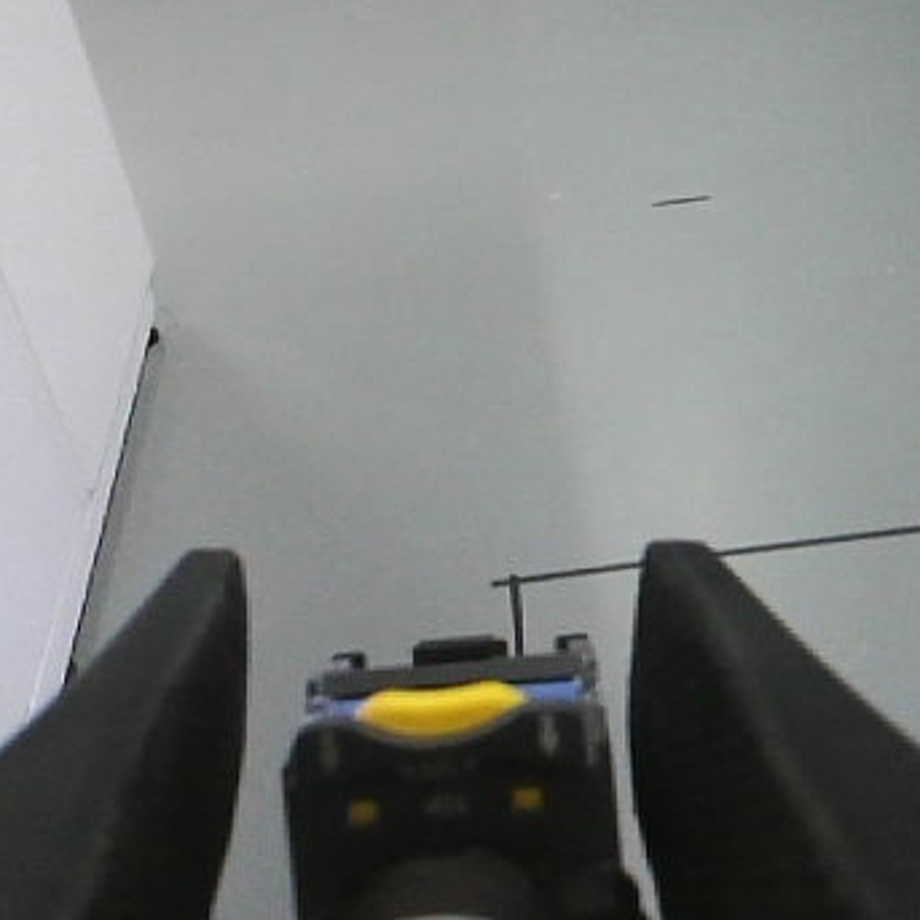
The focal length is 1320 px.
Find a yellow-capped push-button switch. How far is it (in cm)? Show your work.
Location: (411, 712)
Edge pixels: (358, 718), (523, 704)
Apparent size = sqrt((523 - 358)**2 + (718 - 704)**2) = 166 px
Physical size ~ 1.5 cm
Depth = focal length * physical size / apparent size = 1320 * 1.5 / 166 = 11.9 cm
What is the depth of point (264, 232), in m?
2.162
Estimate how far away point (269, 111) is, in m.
2.528
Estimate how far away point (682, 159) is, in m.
2.142
